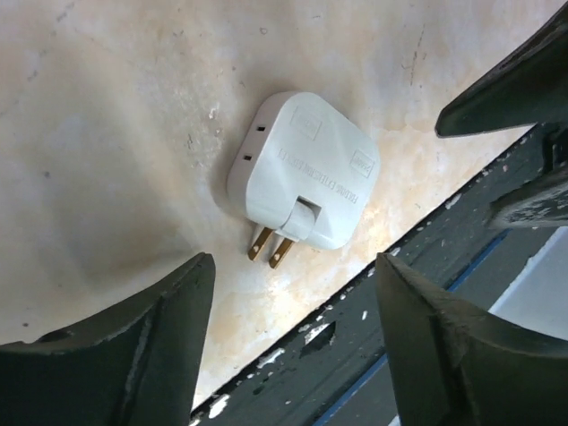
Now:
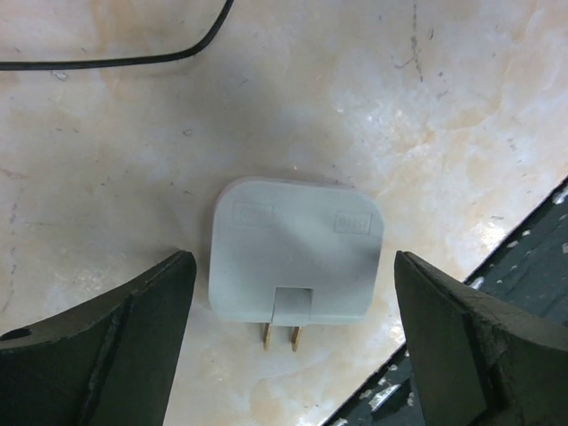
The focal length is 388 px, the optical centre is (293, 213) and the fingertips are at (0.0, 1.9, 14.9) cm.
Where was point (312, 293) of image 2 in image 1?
[319, 212]
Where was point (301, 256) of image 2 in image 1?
[324, 175]
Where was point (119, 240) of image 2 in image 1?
[165, 98]
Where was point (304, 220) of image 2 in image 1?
[336, 145]
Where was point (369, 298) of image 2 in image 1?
[351, 231]
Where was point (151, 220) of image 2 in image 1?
[204, 93]
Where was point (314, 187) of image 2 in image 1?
[350, 122]
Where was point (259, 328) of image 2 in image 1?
[250, 238]
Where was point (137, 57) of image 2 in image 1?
out of view
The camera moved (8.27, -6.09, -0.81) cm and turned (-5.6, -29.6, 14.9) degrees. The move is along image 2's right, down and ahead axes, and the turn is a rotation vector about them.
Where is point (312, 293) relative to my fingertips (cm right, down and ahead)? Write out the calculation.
Same point in image 1: (319, 212)
Lens distortion: small
Corrected for the turn = (319, 212) rotated by (5.6, 29.6, -14.9) degrees = (540, 132)
Disparity in x = 540 − 312 = 228 px
Pixels from centre = 540 − 293 = 247 px
Depth = (focal length × move right − pixels from centre × move ahead) ÷ disparity = (388 × 8.27 − 247 × (-0.81)) ÷ 228 = (3208.76 − (-200.07)) ÷ 228 = 3408.83 ÷ 228 = 15.0 cm
Right of the camera = (x − centre x) × depth ÷ focal length = (312 − 293) × 15.0 ÷ 388 = 0.7 cm
Down from the camera = (y − centre y) × depth ÷ focal length = (293 − 213) × 15.0 ÷ 388 = 3.1 cm
Offset = (right, down, depth) − fingertips = (0.7, 3.1, 15.0) − (0.0, 1.9, 14.9) = (0.7, 1.2, 0.1) cm
Between the fingers? yes
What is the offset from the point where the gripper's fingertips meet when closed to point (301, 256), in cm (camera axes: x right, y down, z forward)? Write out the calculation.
Same point in image 1: (324, 175)
Lens distortion: small
Corrected for the turn = (324, 175) rotated by (5.6, 29.6, -14.9) degrees = (536, 86)
Disparity in x = 536 − 301 = 235 px
Pixels from centre = 536 − 293 = 243 px
Depth = (focal length × move right − pixels from centre × move ahead) ÷ disparity = (388 × 8.27 − 243 × (-0.81)) ÷ 235 = (3208.76 − (-196.83)) ÷ 235 = 3405.59 ÷ 235 = 14.5 cm
Right of the camera = (x − centre x) × depth ÷ focal length = (301 − 293) × 14.5 ÷ 388 = 0.3 cm
Down from the camera = (y − centre y) × depth ÷ focal length = (256 − 213) × 14.5 ÷ 388 = 1.6 cm
Offset = (right, down, depth) − fingertips = (0.3, 1.6, 14.5) − (0.0, 1.9, 14.9) = (0.3, -0.3, -0.4) cm
Between the fingers? yes
